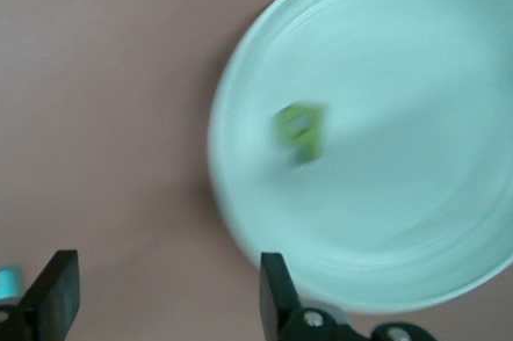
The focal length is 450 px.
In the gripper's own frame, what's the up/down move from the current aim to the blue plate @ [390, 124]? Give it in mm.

Up 40 mm

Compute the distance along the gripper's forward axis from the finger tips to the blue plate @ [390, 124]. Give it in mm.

100 mm

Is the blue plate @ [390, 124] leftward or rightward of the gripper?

Right

